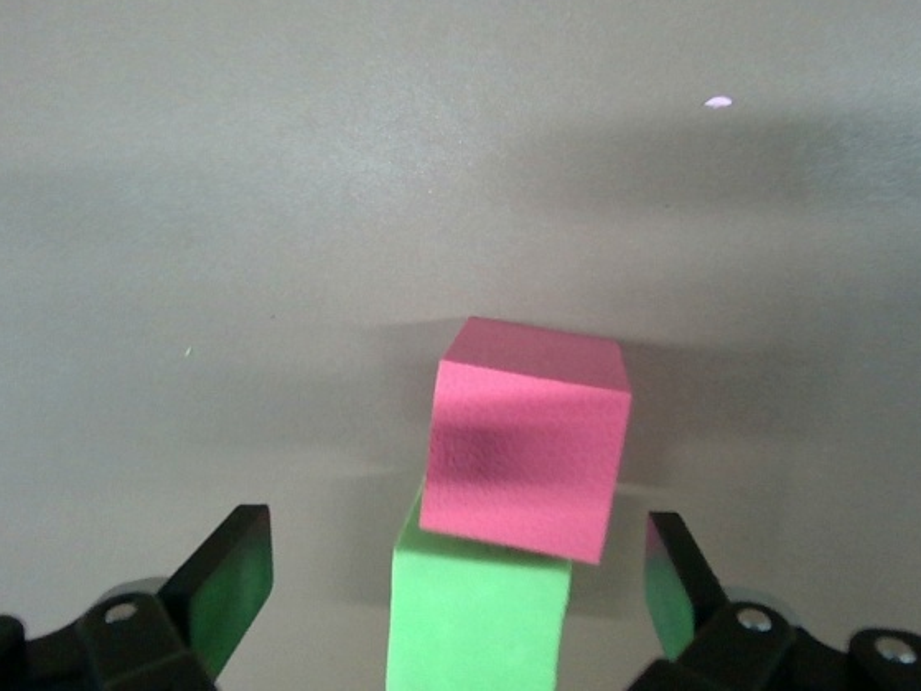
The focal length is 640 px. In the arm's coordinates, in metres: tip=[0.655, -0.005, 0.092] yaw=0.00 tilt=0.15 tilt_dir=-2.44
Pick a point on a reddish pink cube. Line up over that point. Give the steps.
Reddish pink cube: pixel (529, 434)
Going straight down, the gripper lands at: (482, 472)
Gap right in the picture ≈ 0.015 m
Gap up in the picture ≈ 0.014 m
Picture right, in the arm's axes = (cos(yaw), sin(yaw)) = (cos(0.00), sin(0.00)) = (1.000, 0.000)
Picture up, in the arm's axes = (-sin(yaw), cos(yaw)) = (0.000, 1.000)
Move = gap right × picture right + gap up × picture up = 0.015 × (1.000, 0.000) + 0.014 × (0.000, 1.000) = (0.015, 0.014) m
Target = tip + move = (0.655, -0.005) + (0.015, 0.014) = (0.670, 0.009) m
Length of the move = √(0.015² + 0.014²) = 0.021 m
Lined up before moving (within 0.02 m)? 0.021 ≥ 0.02, so no
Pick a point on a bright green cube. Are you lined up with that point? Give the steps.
Bright green cube: pixel (475, 617)
Going straight down, the gripper lands at: (482, 472)
Gap right in the picture ≈ -0.004 m
Gap up in the picture ≈ -0.054 m
Picture right, in the arm's axes = (cos(yaw), sin(yaw)) = (cos(0.00), sin(0.00)) = (1.000, 0.000)
Picture up, in the arm's axes = (-sin(yaw), cos(yaw)) = (0.000, 1.000)
Move = gap right × picture right + gap up × picture up = -0.004 × (1.000, 0.000) + (-0.054) × (0.000, 1.000) = (-0.004, -0.054) m
Target = tip + move = (0.655, -0.005) + (-0.004, -0.054) = (0.651, -0.059) m
Length of the move = √((-0.004)² + (-0.054)²) = 0.054 m
Lined up (within 0.02 m)? 0.054 ≥ 0.02, so no
